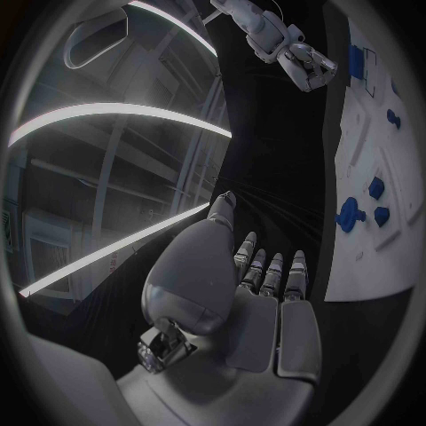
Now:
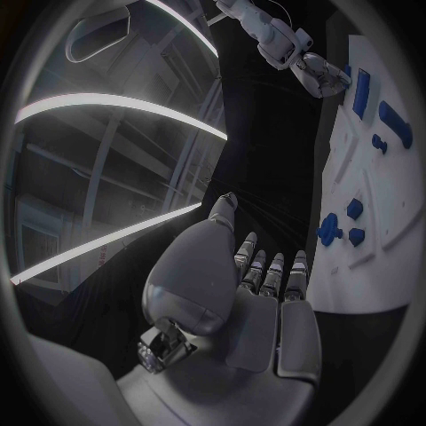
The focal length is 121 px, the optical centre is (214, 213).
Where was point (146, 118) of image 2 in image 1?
[149, 123]
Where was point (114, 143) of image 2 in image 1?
[119, 150]
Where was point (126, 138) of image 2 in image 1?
[130, 144]
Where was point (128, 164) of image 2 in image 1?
[134, 170]
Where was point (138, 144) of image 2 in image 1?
[142, 149]
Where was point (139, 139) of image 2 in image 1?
[144, 145]
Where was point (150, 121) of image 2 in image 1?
[153, 126]
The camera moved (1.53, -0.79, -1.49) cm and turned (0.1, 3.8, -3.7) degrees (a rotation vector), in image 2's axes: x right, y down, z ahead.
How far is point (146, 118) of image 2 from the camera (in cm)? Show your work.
Same point in image 1: (149, 123)
Lens distortion: too large to triangulate
Depth ≈ 190.3 cm
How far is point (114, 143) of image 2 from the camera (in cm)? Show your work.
Same point in image 1: (119, 150)
Lens distortion: too large to triangulate
Depth ≈ 153.1 cm
